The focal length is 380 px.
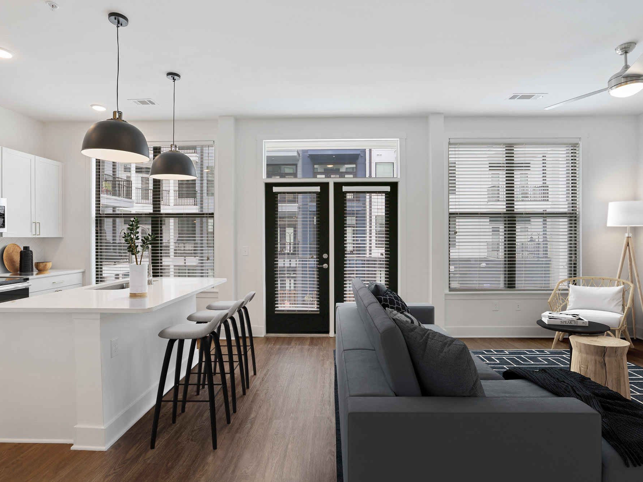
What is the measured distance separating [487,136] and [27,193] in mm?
5798

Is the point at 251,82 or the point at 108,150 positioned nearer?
the point at 108,150

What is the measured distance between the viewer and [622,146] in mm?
4955

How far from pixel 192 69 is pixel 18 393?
292cm

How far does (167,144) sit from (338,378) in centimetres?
425

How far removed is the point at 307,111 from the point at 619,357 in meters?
3.93

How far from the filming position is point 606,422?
1.66 meters

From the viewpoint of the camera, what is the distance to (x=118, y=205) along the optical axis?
17.0 feet

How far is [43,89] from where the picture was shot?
3.99 m

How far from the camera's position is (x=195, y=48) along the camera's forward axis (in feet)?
10.4

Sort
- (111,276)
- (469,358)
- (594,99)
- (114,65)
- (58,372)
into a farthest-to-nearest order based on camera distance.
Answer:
1. (111,276)
2. (594,99)
3. (114,65)
4. (58,372)
5. (469,358)

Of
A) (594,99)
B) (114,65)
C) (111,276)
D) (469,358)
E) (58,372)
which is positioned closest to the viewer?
(469,358)

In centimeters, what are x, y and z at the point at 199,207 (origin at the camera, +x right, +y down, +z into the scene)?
(-166, -46, 515)

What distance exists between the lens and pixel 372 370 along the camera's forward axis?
1884 mm

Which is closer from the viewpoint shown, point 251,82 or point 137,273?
point 137,273

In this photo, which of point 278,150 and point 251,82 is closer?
point 251,82

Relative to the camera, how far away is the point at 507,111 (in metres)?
4.78

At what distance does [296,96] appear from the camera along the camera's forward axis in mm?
4259

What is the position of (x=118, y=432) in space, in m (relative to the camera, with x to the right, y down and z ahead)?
(-1.32, 1.25, 2.46)

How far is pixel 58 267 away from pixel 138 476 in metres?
4.16

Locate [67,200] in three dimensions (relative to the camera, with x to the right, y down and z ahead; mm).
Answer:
(-3481, -555, 5170)

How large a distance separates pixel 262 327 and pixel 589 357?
360 cm

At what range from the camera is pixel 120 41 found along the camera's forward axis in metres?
3.02
